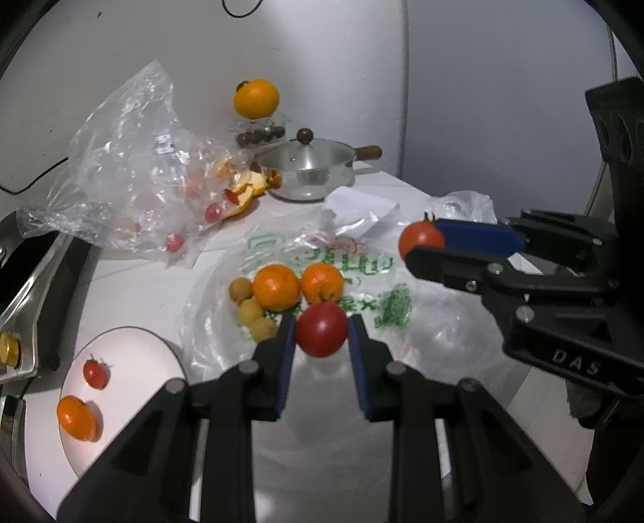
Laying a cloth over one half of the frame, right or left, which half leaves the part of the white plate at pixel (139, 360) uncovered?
Right.
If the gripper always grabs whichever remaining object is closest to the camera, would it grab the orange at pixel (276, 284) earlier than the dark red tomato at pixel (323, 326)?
No.
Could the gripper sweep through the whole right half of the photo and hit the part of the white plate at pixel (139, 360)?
No.
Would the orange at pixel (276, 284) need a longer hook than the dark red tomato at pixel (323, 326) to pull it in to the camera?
Yes.
